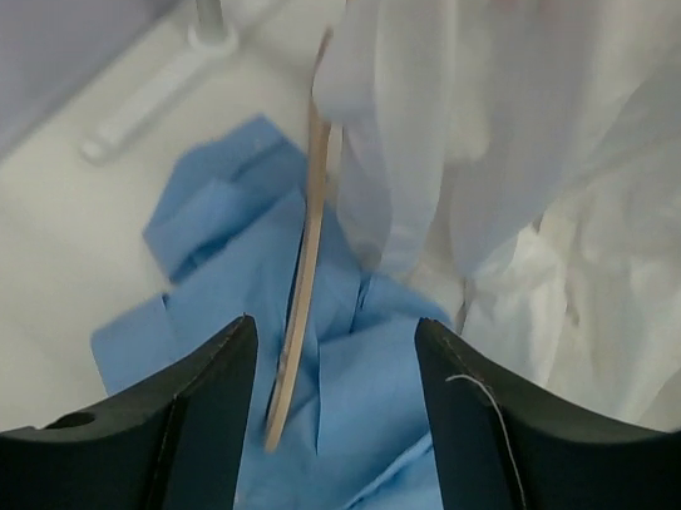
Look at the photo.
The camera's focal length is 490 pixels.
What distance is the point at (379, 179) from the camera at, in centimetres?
26.0 centimetres
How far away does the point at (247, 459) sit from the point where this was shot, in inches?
11.9 inches
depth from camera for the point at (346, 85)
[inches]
8.5 inches
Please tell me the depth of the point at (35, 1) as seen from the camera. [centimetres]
46.3 centimetres
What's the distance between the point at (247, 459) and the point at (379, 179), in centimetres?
18.9 centimetres
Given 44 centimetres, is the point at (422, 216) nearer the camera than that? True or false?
True
